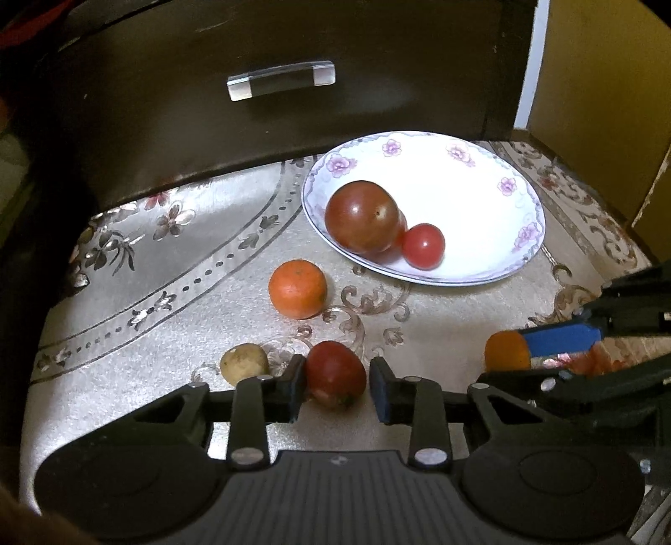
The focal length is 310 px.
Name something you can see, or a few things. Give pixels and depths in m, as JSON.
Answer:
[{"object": "tomato", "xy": [334, 373], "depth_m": 0.134}]

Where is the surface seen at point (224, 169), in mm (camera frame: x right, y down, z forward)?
(-112, -120, 280)

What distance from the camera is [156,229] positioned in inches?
9.66

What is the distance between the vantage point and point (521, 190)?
21.0 cm

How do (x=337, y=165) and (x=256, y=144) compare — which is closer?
(x=337, y=165)

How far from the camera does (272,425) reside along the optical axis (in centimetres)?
14.8

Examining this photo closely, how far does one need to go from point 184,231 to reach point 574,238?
34.4cm

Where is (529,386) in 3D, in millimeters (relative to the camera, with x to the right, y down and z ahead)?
(83, 42, 112)

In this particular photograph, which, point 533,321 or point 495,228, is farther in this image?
point 495,228

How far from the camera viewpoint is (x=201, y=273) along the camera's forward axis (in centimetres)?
21.3

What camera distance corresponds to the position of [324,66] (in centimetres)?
20.8

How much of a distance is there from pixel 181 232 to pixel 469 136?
32.1cm

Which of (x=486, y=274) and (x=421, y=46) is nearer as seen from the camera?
(x=486, y=274)

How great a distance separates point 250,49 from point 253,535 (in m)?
0.290

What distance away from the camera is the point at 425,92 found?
25.6 cm

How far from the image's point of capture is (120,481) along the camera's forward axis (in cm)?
4.3

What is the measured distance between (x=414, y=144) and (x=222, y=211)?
185 millimetres

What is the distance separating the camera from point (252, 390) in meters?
0.092
